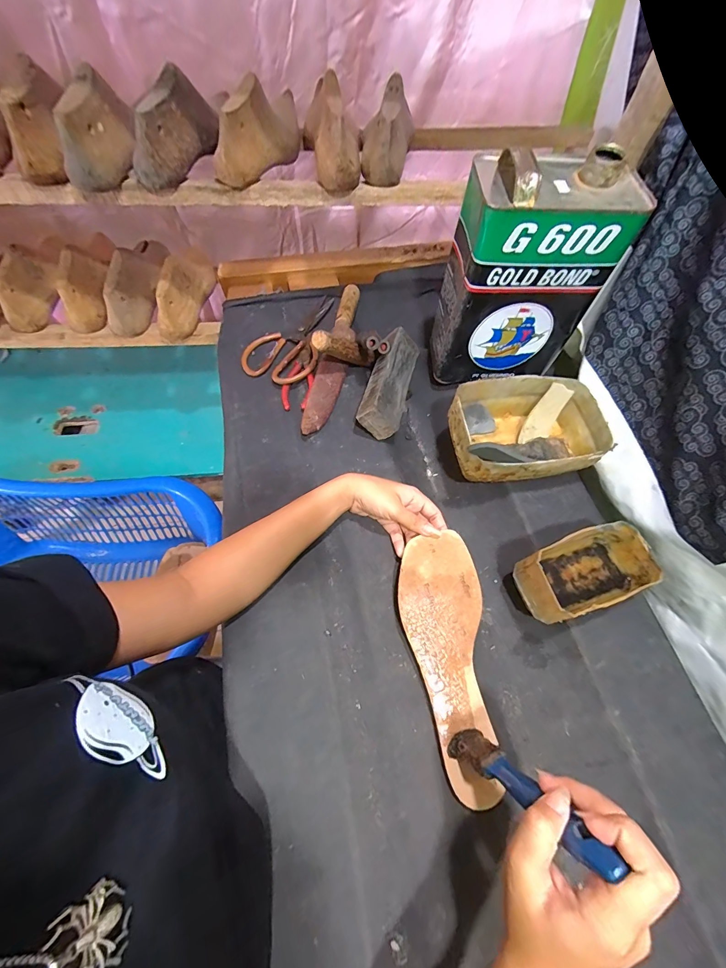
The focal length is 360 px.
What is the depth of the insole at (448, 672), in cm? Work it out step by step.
Edge pixels: (430, 537), (476, 812)
Actual size ~ 27.6 cm
Apparent size = sqrt((476 - 430)**2 + (812 - 537)**2) = 279 px
Distance = focal length * actual size / apparent size = 360 * 27.6 / 279 = 35.6 cm
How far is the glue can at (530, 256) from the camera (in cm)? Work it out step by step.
Edge pixels: (542, 155), (542, 374)
Actual size ~ 27.7 cm
Apparent size = 374 - 155 = 219 px
Distance = focal length * actual size / apparent size = 360 * 27.7 / 219 = 45.5 cm
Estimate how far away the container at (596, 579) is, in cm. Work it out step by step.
Edge pixels: (524, 604), (646, 542)
Actual size ~ 14.7 cm
Apparent size = sqrt((646 - 524)**2 + (604 - 542)**2) = 137 px
Distance = focal length * actual size / apparent size = 360 * 14.7 / 137 = 38.6 cm
